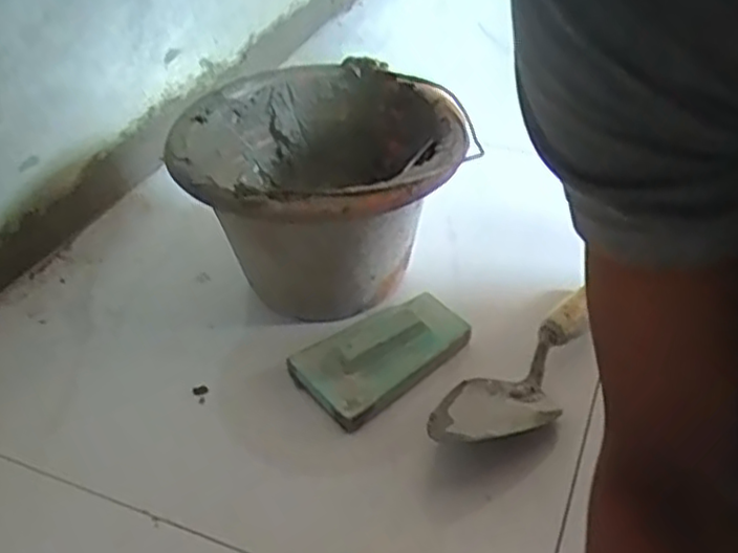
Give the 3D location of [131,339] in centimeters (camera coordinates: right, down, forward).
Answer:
(-21.2, 5.7, 67.4)

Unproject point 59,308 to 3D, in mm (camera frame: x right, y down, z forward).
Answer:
(-296, 31, 721)

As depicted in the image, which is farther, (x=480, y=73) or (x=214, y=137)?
(x=480, y=73)

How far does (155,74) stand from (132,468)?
0.579 m

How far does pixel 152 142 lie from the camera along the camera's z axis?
3.204 ft

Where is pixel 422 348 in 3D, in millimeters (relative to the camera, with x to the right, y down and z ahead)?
(46, 61, 643)

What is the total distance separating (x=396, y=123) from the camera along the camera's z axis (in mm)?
769

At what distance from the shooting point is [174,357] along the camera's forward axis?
0.674 meters

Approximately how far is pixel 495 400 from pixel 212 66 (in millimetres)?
729

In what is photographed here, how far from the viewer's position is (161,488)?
617mm

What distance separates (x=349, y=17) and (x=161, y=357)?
101.5cm

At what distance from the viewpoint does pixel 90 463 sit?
589mm

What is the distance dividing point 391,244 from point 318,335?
0.104 m

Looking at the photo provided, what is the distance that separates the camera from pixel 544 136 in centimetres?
28.6

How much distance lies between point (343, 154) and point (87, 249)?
29.0 cm

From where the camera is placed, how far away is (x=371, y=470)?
0.682 meters

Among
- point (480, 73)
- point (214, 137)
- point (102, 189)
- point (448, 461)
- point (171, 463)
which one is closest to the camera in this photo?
point (448, 461)

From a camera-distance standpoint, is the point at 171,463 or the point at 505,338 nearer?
the point at 171,463

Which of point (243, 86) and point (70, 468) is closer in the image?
point (70, 468)

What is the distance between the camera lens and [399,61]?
1.404 metres

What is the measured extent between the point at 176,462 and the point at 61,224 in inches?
12.98

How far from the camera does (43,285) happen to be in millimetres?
745

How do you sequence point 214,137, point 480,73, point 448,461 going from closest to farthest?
point 448,461 → point 214,137 → point 480,73
